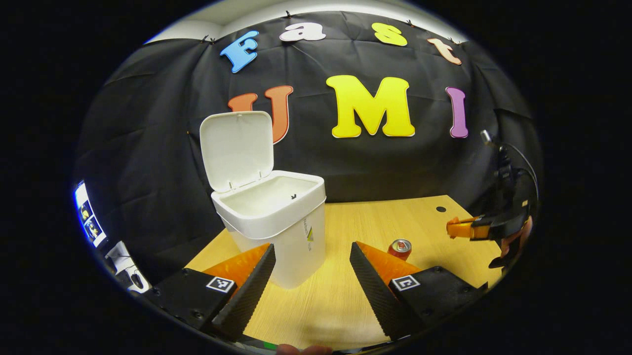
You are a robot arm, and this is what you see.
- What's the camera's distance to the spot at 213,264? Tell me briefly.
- The distance from the camera to the spot at 213,264 is 38.4cm.
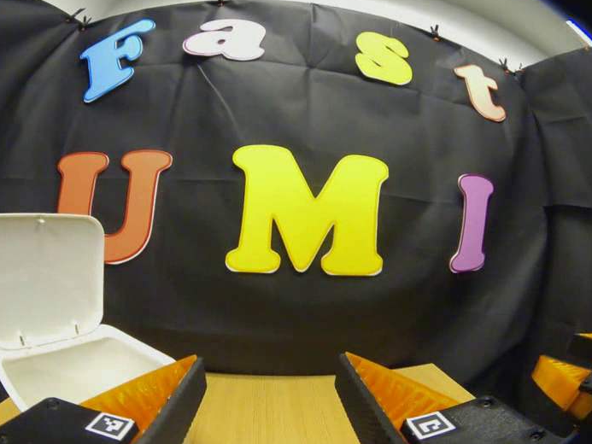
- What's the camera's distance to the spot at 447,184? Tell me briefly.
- The distance from the camera to the spot at 447,184 is 63.9cm.
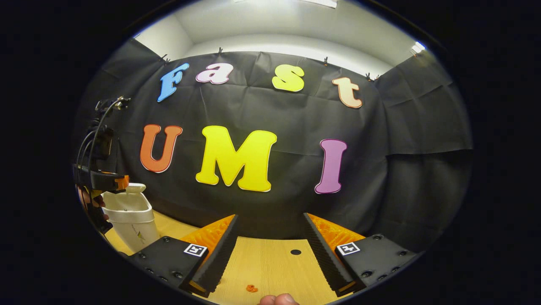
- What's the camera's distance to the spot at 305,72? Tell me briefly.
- The distance from the camera to the spot at 305,72 is 71.5cm.
